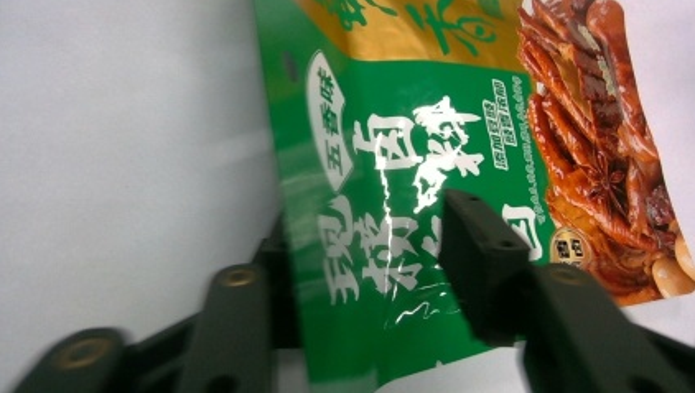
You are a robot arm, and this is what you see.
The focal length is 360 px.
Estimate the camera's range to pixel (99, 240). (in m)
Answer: The camera is 0.089 m from pixel (99, 240).
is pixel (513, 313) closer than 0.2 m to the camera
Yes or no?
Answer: Yes
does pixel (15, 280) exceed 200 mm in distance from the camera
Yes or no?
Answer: No
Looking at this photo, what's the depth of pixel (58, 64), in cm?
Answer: Roughly 9.3 cm.
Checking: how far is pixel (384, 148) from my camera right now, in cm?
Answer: Around 11.8 cm.
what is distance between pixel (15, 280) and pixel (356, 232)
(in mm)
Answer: Looks like 83 mm.
